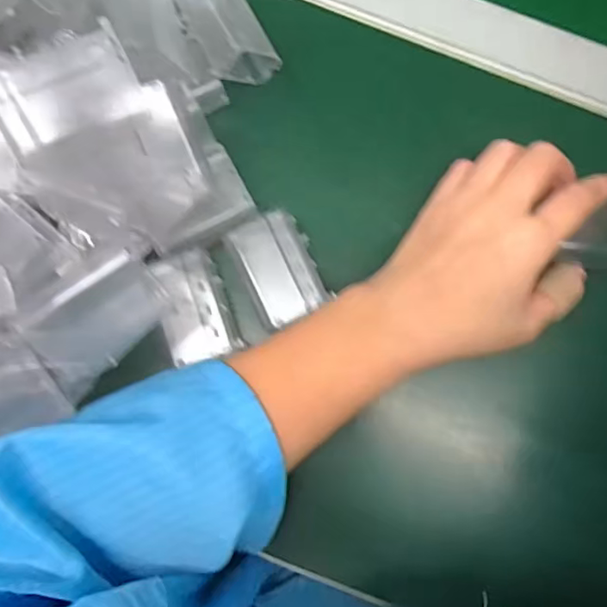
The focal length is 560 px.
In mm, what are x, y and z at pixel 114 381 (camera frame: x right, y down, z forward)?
(-89, 37, 272)

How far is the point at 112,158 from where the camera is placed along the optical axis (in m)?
0.256

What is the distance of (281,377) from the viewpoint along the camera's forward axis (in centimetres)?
25.6

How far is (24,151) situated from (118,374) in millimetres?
107

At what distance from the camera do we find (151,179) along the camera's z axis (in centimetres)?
26.7

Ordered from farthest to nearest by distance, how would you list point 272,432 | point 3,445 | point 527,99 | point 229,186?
point 527,99 → point 229,186 → point 272,432 → point 3,445

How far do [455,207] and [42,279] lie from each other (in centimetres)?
19.5

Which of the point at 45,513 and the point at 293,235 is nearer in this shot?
the point at 45,513

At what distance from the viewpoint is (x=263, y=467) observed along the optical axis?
24.6cm

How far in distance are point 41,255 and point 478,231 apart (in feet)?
0.647

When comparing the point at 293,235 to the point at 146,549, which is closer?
the point at 146,549

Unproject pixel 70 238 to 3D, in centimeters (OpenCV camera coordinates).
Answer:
(-10.3, -2.9, 25.5)

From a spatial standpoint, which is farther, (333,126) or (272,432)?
(333,126)

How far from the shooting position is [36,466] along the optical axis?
0.736 feet

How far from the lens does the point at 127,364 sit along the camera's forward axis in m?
0.276

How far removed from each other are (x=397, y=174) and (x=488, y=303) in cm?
11.7

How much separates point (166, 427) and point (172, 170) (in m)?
0.121

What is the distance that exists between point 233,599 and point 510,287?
187 millimetres

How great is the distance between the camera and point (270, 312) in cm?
28.8

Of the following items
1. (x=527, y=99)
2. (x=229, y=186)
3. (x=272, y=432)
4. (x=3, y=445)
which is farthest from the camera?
(x=527, y=99)

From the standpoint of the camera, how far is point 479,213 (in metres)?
0.268

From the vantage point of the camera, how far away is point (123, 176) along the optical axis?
26.1 cm

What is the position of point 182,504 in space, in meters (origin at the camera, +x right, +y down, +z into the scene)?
(-0.049, 0.083, 0.234)
